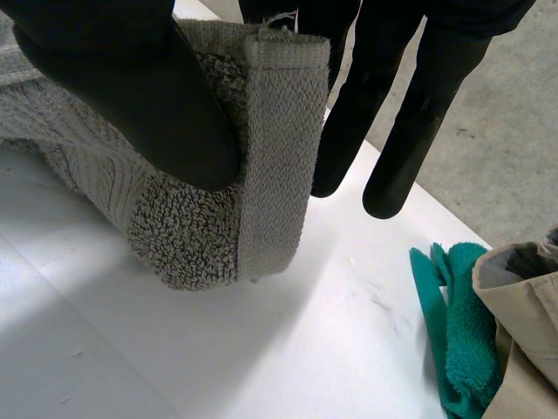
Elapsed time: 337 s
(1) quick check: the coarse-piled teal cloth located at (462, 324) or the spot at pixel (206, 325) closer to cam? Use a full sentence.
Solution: The coarse-piled teal cloth located at (462, 324) and the spot at pixel (206, 325) differ in depth, and the closer of them is the spot at pixel (206, 325).
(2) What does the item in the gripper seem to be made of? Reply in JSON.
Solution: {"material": "terry cloth"}
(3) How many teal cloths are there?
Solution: There is one teal cloth.
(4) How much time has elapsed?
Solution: 337 seconds have elapsed.
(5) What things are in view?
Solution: Black gripper fingers, a grey towel, a teal cloth, a beige fabric item, a white table and a grey floor are in view.
